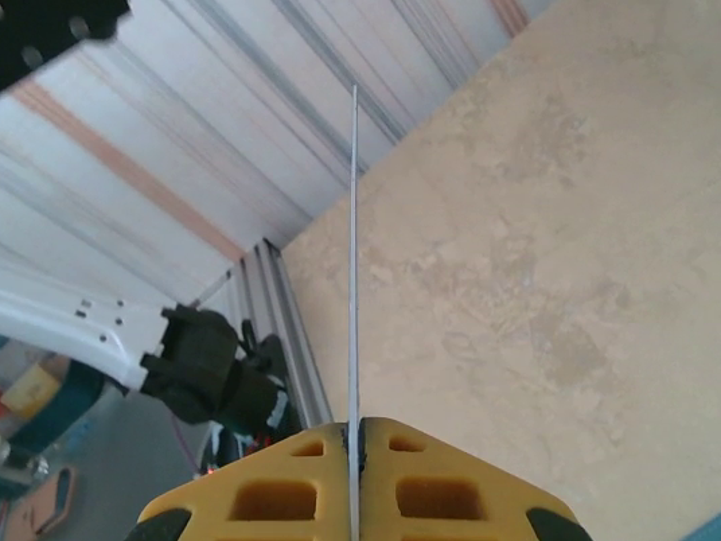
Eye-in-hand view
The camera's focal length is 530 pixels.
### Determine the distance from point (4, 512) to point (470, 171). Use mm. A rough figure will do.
839 millimetres

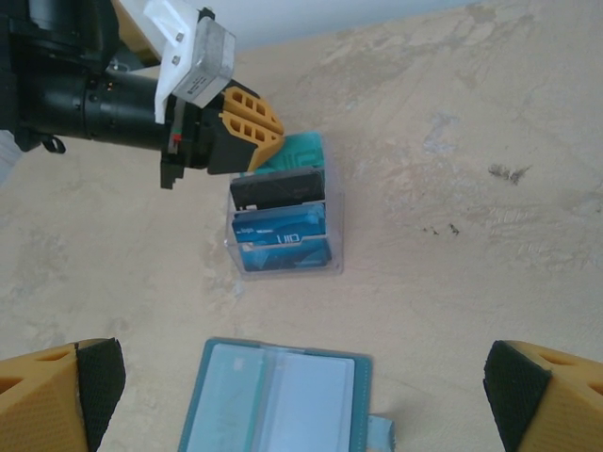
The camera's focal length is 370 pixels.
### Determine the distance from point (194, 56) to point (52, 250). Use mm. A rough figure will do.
430 millimetres

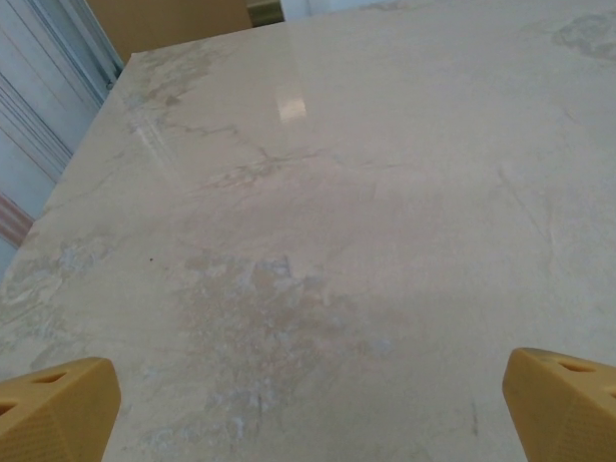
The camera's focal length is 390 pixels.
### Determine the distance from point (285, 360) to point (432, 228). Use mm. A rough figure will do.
117 millimetres

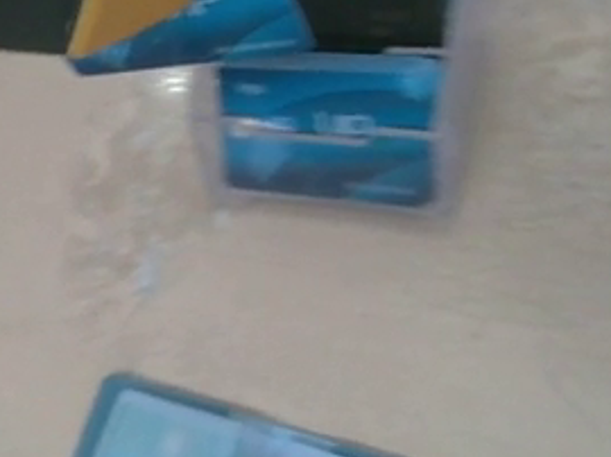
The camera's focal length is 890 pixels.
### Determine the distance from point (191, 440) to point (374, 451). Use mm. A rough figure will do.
69 millimetres

